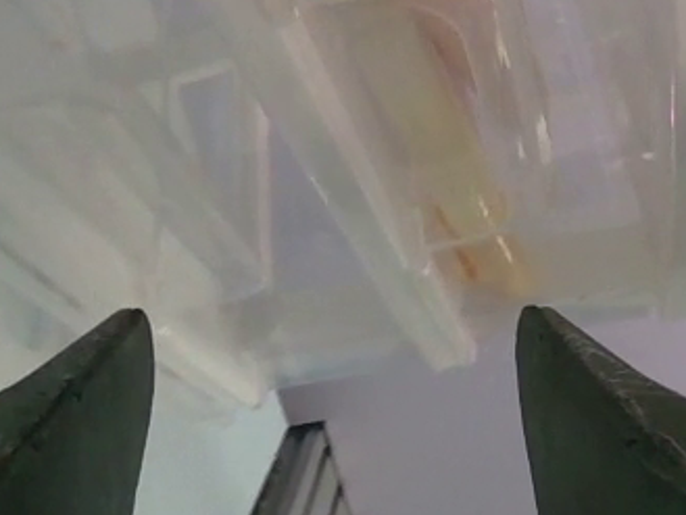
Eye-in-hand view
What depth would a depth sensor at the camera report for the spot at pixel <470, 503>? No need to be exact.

600 millimetres

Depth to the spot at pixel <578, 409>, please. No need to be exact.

109 millimetres

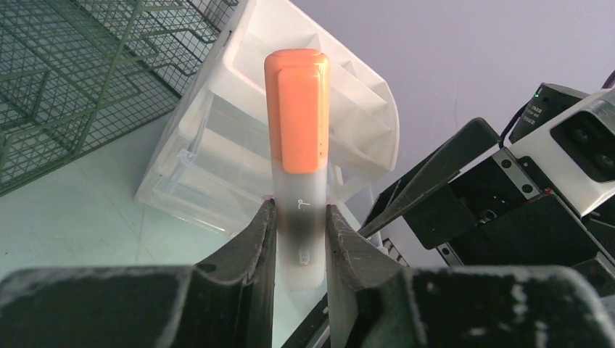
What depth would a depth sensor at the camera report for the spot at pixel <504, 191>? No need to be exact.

211 millimetres

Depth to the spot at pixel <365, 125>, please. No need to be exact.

390 millimetres

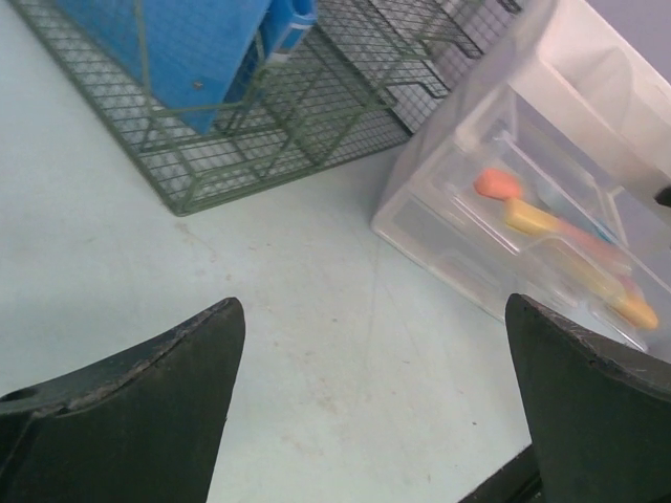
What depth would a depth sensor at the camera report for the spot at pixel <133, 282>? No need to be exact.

311 millimetres

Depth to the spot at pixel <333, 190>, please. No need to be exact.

484 millimetres

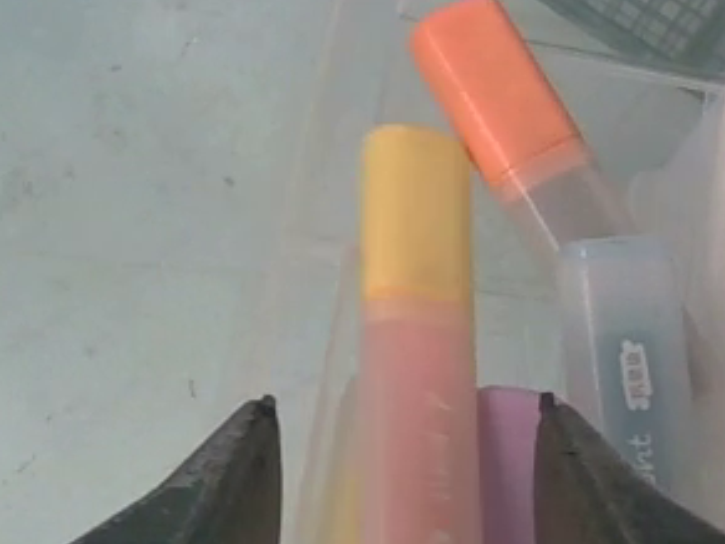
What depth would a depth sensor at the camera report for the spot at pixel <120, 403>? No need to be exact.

359 millimetres

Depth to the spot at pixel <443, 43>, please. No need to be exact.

231 millimetres

